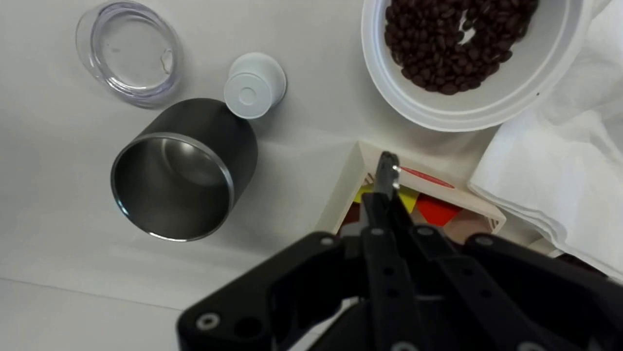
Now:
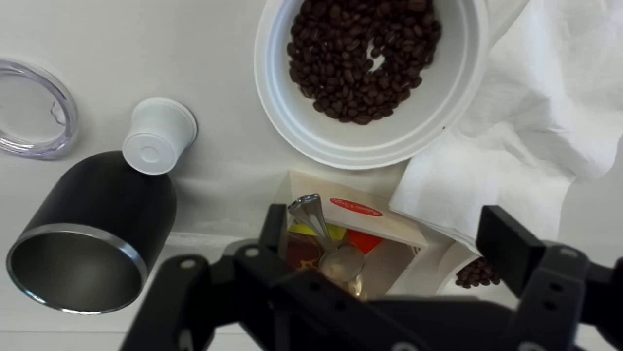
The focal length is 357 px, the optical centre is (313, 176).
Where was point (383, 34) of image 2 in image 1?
[478, 5]
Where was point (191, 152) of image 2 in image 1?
[276, 113]
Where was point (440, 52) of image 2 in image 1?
[534, 24]
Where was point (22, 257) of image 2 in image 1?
[125, 169]
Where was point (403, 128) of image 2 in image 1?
[492, 97]
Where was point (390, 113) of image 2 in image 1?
[477, 85]
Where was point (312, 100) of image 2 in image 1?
[401, 67]
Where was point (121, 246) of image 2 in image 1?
[222, 168]
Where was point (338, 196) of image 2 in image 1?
[412, 167]
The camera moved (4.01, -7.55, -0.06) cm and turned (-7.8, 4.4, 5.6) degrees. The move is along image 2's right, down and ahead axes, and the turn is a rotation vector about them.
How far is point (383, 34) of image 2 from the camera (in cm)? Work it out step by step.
Match in image 1: (478, 5)
Lens distortion: small
Corrected for the turn = (478, 5) rotated by (7.8, -4.4, -5.6) degrees = (437, -68)
Disparity in y = -68 − 34 = -102 px
Pixels from centre = -68 − 176 = -244 px
Depth = (focal length × move down − pixels from centre × move ahead) ÷ disparity = (357 × (-7.55) − (-244) × (-0.06)) ÷ (-102) = (-2695.35 − 14.64) ÷ (-102) = -2709.99 ÷ (-102) = 26.6 cm
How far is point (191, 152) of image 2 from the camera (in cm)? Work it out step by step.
Match in image 1: (276, 113)
Lens distortion: small
Corrected for the turn = (276, 113) rotated by (7.8, -4.4, -5.6) degrees = (238, 66)
Disparity in y = 66 − 152 = -86 px
Pixels from centre = 66 − 176 = -110 px
Depth = (focal length × move down − pixels from centre × move ahead) ÷ disparity = (357 × (-7.55) − (-110) × (-0.06)) ÷ (-86) = (-2695.35 − 6.6) ÷ (-86) = -2701.95 ÷ (-86) = 31.4 cm
